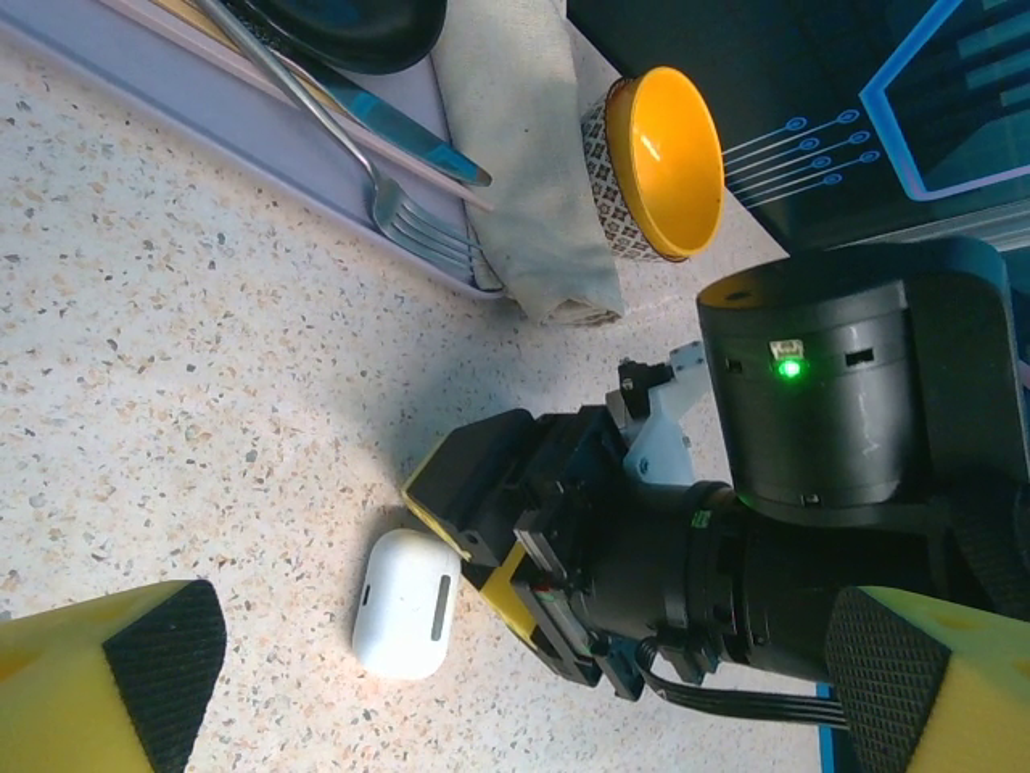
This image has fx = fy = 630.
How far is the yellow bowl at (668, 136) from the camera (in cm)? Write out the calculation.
Actual size ≈ 11.1 cm
Opposite edges: (639, 76), (698, 252)
Size in pixels = √((698 - 639)² + (252 - 76)²) = 186 px
Depth = focal length × actual size / size in pixels = 630 × 11.1 / 186 = 37.6 cm
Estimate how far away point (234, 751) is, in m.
0.218
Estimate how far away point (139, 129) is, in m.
0.221
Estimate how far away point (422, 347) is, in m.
0.308
